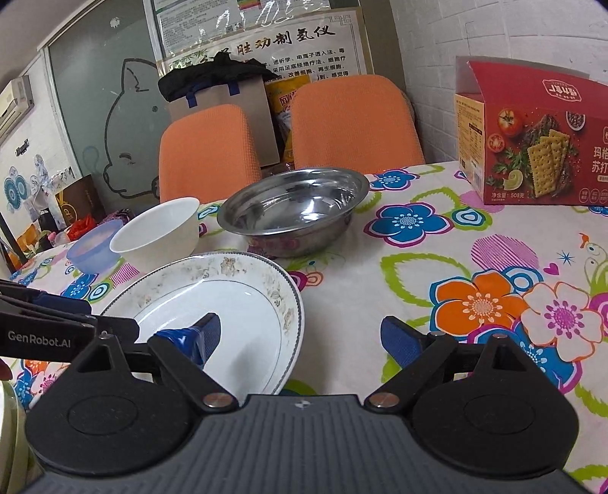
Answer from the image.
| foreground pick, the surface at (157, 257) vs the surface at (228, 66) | the surface at (157, 257) |
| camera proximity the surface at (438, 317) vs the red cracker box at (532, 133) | the surface at (438, 317) |
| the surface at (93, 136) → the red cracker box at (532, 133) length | 1889 mm |
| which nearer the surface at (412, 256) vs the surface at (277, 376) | the surface at (277, 376) |
